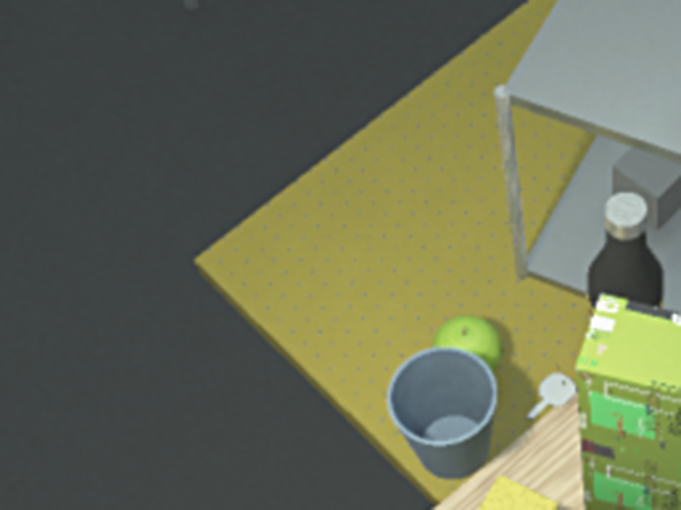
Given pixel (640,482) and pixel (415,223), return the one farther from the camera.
Pixel (415,223).

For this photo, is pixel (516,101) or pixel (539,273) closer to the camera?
Pixel (516,101).

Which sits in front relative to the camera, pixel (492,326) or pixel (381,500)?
Pixel (492,326).

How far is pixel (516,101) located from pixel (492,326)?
0.2 m.

